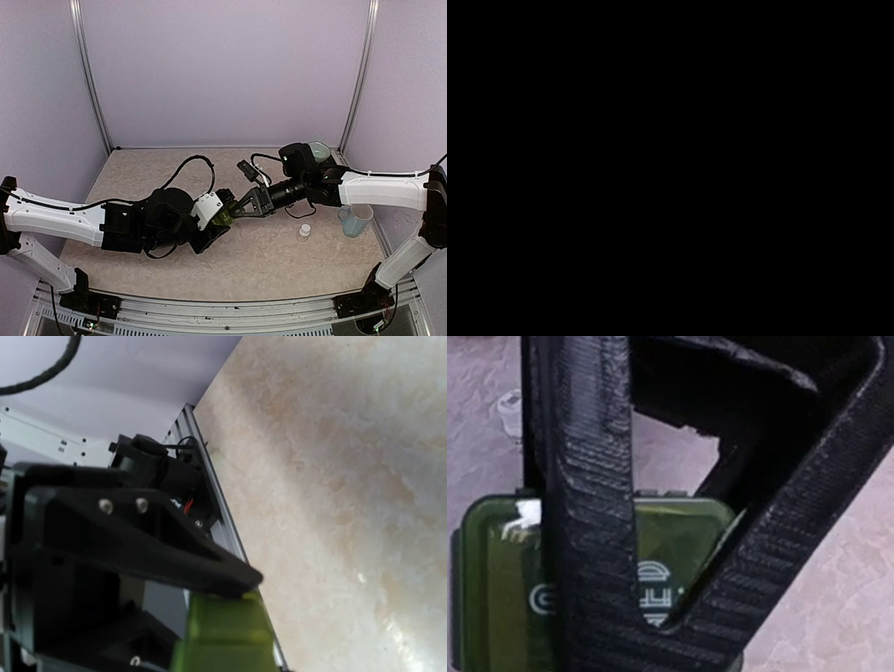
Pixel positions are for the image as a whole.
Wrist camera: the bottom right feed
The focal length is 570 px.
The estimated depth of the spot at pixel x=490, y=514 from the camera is 7.5 centimetres.
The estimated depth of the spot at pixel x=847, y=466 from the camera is 7.4 centimetres.
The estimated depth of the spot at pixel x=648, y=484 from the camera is 38.0 centimetres.
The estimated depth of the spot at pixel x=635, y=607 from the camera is 6.9 centimetres.
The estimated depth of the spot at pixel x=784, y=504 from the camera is 7.3 centimetres.
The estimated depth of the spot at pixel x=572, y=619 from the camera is 6.7 centimetres.
